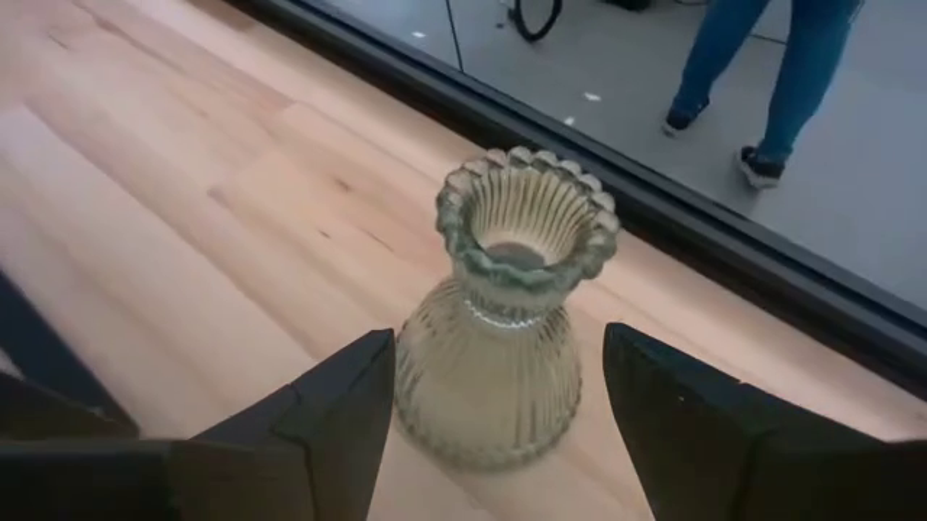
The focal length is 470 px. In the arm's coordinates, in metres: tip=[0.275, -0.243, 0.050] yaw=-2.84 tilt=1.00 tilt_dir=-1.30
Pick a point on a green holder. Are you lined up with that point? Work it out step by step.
Green holder: at (500, 340)
Spot straight below the gripper: (505, 342)
Offset right in the image: about 0.001 m
Offset up in the image: about 0.008 m
Image right, in the arm's axes = (cos(yaw), sin(yaw)) = (cos(-2.84), sin(-2.84)) = (-0.955, -0.297)
Image up, in the arm's axes = (-sin(yaw), cos(yaw)) = (0.297, -0.955)
Move = offset right * image right + offset up * image up = 0.001 * (-0.955, -0.297) + 0.008 * (0.297, -0.955) = (0.001, -0.008) m
Goal = tip + move = (0.275, -0.243) + (0.001, -0.008) = (0.276, -0.251) m
Length of the move = sqrt(0.001^2 + (-0.008)^2) = 0.008 m
Lined up (within 0.02 m)? 0.008 < 0.02, so yes
